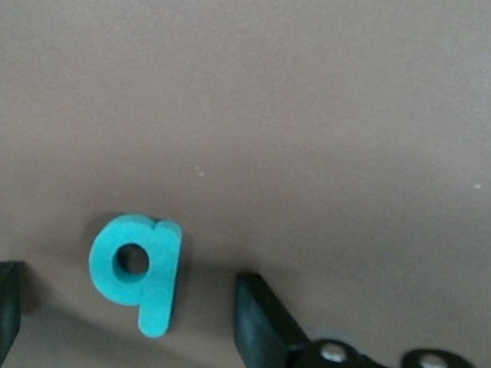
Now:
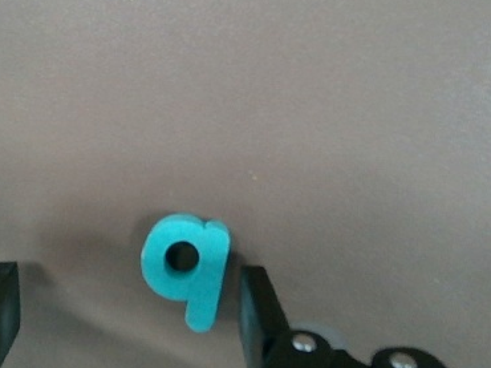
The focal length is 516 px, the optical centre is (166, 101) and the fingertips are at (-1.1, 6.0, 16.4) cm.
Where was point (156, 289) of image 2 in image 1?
[106, 294]
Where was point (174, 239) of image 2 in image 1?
[122, 242]
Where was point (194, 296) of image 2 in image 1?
[146, 301]
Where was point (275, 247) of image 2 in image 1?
[228, 245]
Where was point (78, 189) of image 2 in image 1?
[22, 194]
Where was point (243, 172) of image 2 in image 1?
[189, 168]
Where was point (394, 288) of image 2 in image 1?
[356, 283]
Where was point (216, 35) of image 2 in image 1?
[153, 26]
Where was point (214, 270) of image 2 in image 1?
[165, 272]
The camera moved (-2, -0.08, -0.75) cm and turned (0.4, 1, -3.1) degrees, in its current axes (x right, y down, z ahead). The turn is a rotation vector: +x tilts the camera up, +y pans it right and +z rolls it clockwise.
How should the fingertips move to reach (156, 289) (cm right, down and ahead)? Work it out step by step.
Same point in image 1: (106, 294)
Lens distortion: small
With the camera's turn undone = (106, 294) rotated by (-0.4, -1, 3.1) degrees = (86, 295)
Disparity in x = 86 − 156 = -70 px
Pixels from centre = 86 − 166 = -80 px
Depth = (focal length × move right − pixels from centre × move ahead) ÷ disparity = (516 × (-2) − (-80) × (-0.75)) ÷ (-70) = (-1032 − 60) ÷ (-70) = -1092 ÷ (-70) = 15.6 cm
Right of the camera = (x − centre x) × depth ÷ focal length = (156 − 166) × 15.6 ÷ 516 = -0.3 cm
Down from the camera = (y − centre y) × depth ÷ focal length = (289 − 101) × 15.6 ÷ 516 = 5.7 cm
From the fingertips = (right, down, depth) − fingertips = (-0.3, 5.7, 15.6) − (-1.1, 6.0, 16.4) = (0.8, -0.3, -0.8) cm
Would closing now pinch that exact spot? yes
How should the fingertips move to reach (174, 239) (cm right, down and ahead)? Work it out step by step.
Same point in image 1: (122, 242)
Lens distortion: small
With the camera's turn undone = (122, 242) rotated by (-0.4, -1, 3.1) degrees = (105, 243)
Disparity in x = 105 − 174 = -69 px
Pixels from centre = 105 − 166 = -61 px
Depth = (focal length × move right − pixels from centre × move ahead) ÷ disparity = (516 × (-2) − (-61) × (-0.75)) ÷ (-69) = (-1032 − 45.75) ÷ (-69) = -1077.75 ÷ (-69) = 15.6 cm
Right of the camera = (x − centre x) × depth ÷ focal length = (174 − 166) × 15.6 ÷ 516 = 0.2 cm
Down from the camera = (y − centre y) × depth ÷ focal length = (239 − 101) × 15.6 ÷ 516 = 4.2 cm
From the fingertips = (right, down, depth) − fingertips = (0.2, 4.2, 15.6) − (-1.1, 6.0, 16.4) = (1.3, -1.8, -0.8) cm
Would closing now pinch that exact spot? no
